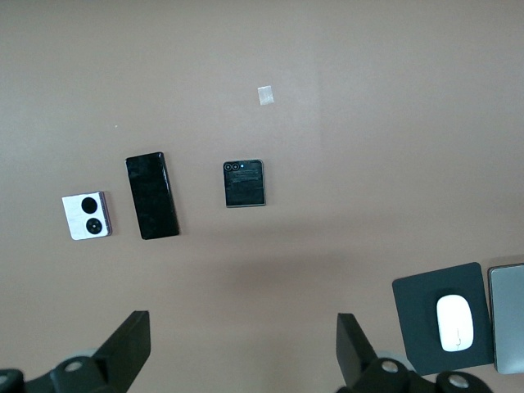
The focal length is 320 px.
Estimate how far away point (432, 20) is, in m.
0.520
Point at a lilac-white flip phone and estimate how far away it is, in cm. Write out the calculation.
Pixel: (85, 217)
Opposite edges: (82, 194), (91, 237)
Size in pixels = sqrt((91 - 82)^2 + (237 - 194)^2) = 44 px
Actual size: about 8.3 cm
Distance = focal length * actual size / size in pixels = 320 * 8.3 / 44 = 60.4 cm
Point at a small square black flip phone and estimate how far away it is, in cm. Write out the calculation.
Pixel: (244, 184)
Opposite edges: (242, 161), (245, 206)
Size in pixels = sqrt((245 - 242)^2 + (206 - 161)^2) = 45 px
Actual size: about 8.3 cm
Distance = focal length * actual size / size in pixels = 320 * 8.3 / 45 = 59.0 cm
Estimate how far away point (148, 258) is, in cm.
61.5
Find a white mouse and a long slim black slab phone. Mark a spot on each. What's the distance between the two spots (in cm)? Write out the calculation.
White mouse: at (455, 322), depth: about 57.2 cm
Long slim black slab phone: at (151, 194), depth: about 58.7 cm
Offset across the image: about 60.5 cm
Depth offset = 58.7 - 57.2 = 1.5 cm
Straight-line distance = sqrt(offset across the image^2 + depth offset^2) = sqrt(60.5^2 + 1.5^2) = 60.5 cm
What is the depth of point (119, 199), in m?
0.601
